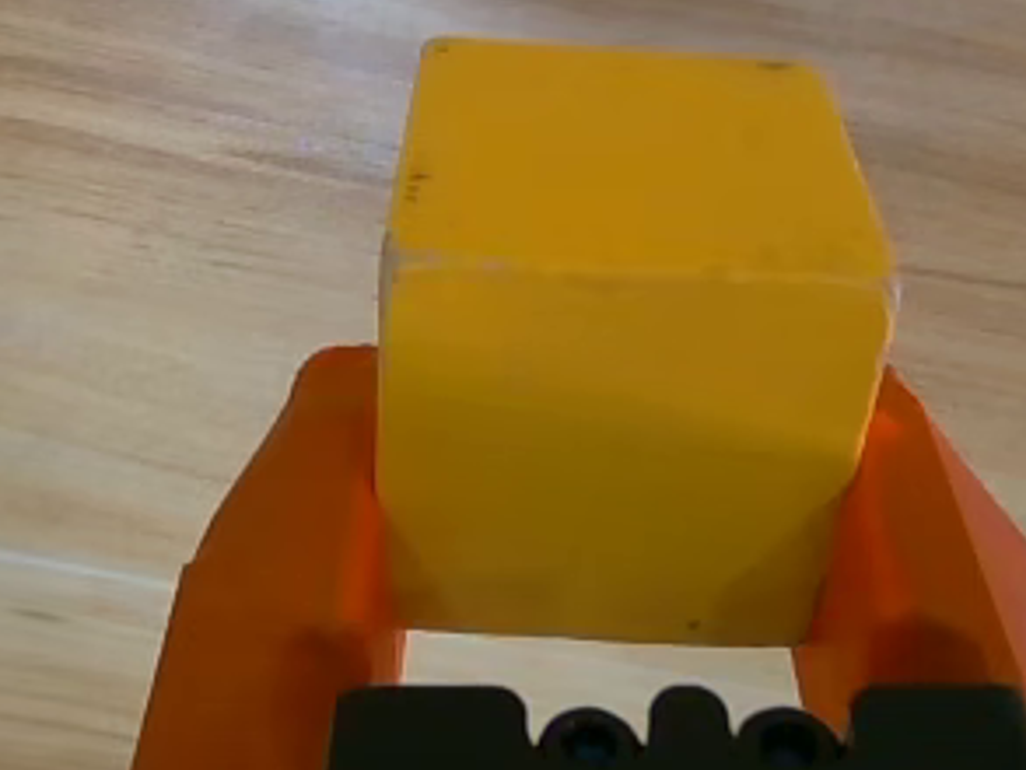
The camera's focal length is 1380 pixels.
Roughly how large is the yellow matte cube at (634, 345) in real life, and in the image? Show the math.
Physical size: about 5.7 cm
Edge pixels: (615, 637), (654, 54)
Size in pixels = sqrt((654 - 615)^2 + (637 - 54)^2) = 584 px
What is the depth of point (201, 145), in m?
0.235
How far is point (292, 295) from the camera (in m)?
0.248
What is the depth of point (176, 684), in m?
0.099
